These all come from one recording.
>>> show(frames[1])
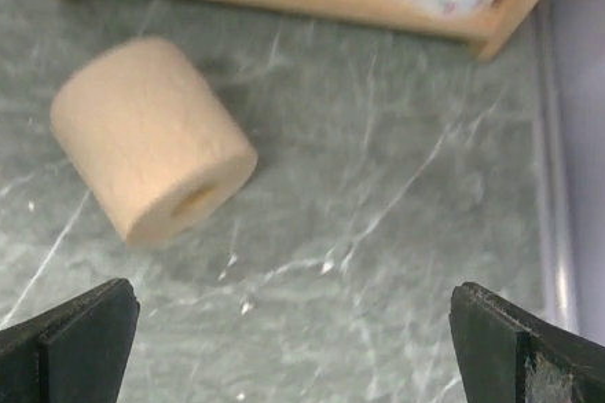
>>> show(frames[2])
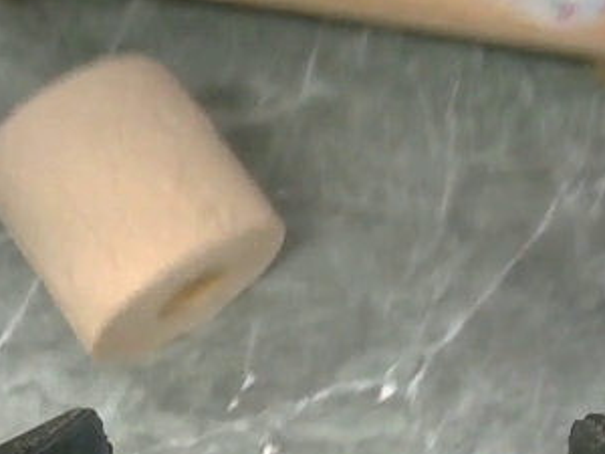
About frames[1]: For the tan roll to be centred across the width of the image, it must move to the right.
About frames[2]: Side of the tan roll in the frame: left.
